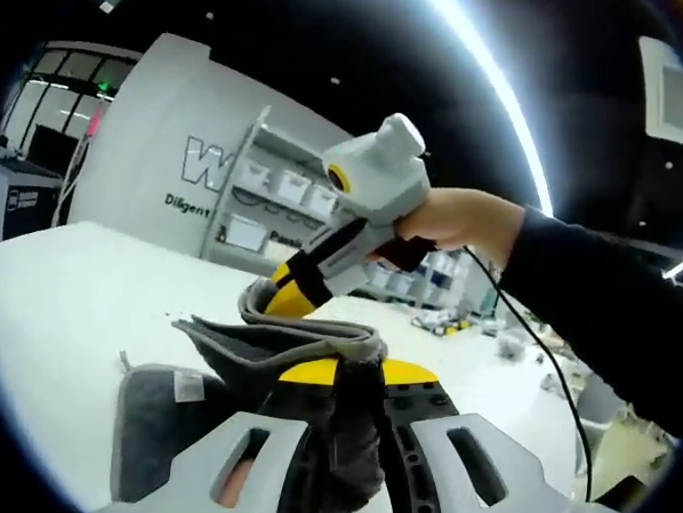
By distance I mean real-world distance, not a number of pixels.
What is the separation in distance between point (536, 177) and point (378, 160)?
10.889 ft

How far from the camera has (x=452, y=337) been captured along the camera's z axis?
989 mm

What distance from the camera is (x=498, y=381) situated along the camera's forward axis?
1.662ft

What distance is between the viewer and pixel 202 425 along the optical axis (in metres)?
0.14

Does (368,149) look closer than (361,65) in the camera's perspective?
Yes

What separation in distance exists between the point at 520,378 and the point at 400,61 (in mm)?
2542

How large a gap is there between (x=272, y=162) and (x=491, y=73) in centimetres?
248.0

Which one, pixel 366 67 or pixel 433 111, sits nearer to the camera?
pixel 366 67

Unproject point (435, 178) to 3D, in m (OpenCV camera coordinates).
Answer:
(1.629, -1.352, 3.842)

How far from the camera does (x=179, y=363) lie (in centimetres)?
24.2

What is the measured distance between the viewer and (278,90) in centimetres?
248.8

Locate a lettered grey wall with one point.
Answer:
(134, 138)

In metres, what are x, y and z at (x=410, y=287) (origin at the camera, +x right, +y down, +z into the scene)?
(1.135, 0.512, 3.869)

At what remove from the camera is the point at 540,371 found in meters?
0.63

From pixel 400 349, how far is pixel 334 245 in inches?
21.05

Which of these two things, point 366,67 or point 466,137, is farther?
point 466,137

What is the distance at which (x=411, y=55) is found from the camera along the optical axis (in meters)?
1.59

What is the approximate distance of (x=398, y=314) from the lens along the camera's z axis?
1.24 m
